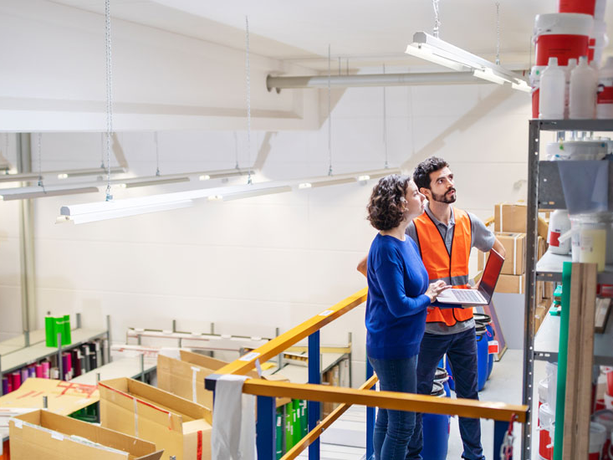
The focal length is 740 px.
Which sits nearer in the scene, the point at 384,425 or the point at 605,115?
the point at 605,115

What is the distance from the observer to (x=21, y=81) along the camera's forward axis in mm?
4683

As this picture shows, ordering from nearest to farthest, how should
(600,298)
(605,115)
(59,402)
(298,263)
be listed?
(605,115)
(600,298)
(59,402)
(298,263)

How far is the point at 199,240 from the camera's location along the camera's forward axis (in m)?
9.91

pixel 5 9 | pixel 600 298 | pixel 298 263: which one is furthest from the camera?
pixel 298 263

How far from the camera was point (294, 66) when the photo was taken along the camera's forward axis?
882cm

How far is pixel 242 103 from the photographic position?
7.40m

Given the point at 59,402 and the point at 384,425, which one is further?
the point at 59,402

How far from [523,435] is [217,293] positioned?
24.5 feet

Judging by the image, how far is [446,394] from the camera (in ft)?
14.7

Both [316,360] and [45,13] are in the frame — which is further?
[45,13]

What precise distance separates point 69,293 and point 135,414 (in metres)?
5.03

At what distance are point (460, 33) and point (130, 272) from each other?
19.0 feet

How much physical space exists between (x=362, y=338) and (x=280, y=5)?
17.1 feet

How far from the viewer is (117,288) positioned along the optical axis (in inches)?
405

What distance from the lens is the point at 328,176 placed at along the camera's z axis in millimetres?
7279

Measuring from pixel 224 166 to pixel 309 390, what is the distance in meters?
7.25

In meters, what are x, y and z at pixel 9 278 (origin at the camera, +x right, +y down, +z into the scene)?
(-4.24, 0.70, 10.65)

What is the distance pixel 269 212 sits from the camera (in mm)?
9573

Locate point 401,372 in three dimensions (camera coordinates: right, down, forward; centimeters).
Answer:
(43, 65, 334)

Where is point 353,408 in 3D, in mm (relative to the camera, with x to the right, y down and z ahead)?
(496, 1888, 7812)

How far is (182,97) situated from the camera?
635 cm

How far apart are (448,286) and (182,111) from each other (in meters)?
3.55
